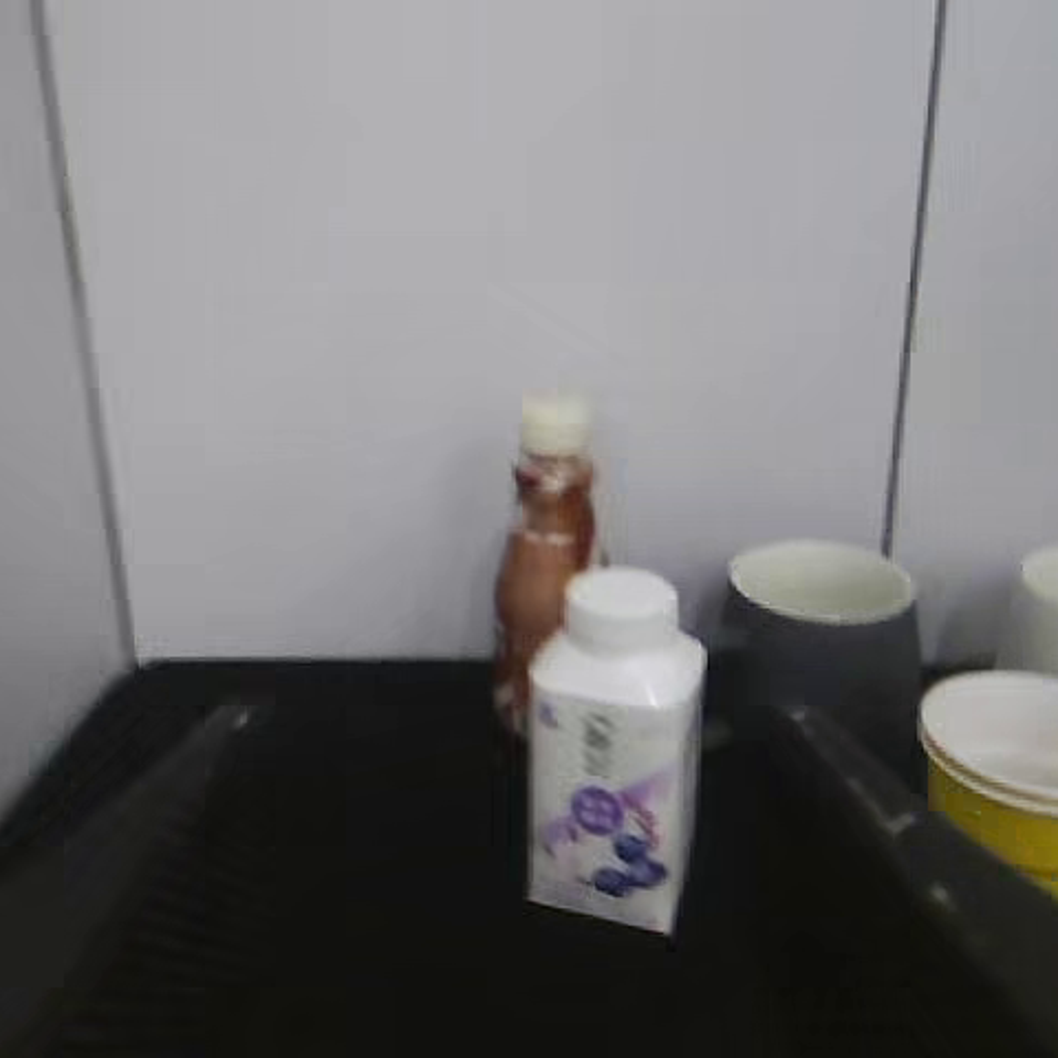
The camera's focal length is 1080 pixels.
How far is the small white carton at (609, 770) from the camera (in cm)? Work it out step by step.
True size ≈ 13.1 cm
Edge pixels: (599, 920), (624, 568)
Apparent size = √((624 − 599)² + (920 − 568)²) = 353 px
Distance = focal length × true size / apparent size = 1080 × 13.1 / 353 = 40.1 cm
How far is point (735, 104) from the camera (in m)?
0.524
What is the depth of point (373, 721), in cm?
54.7
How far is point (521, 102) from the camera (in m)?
0.529
